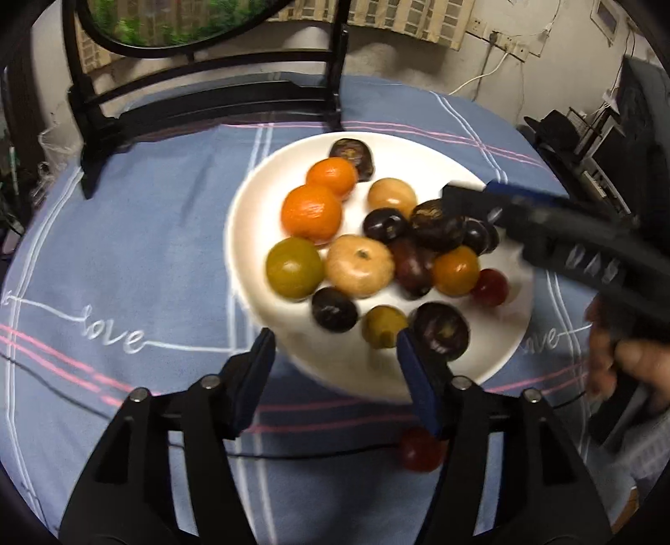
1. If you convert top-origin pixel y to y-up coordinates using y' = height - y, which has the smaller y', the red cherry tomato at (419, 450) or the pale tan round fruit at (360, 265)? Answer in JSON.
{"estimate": "the red cherry tomato"}
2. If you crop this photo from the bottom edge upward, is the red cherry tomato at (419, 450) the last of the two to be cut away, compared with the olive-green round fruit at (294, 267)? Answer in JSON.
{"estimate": "no"}
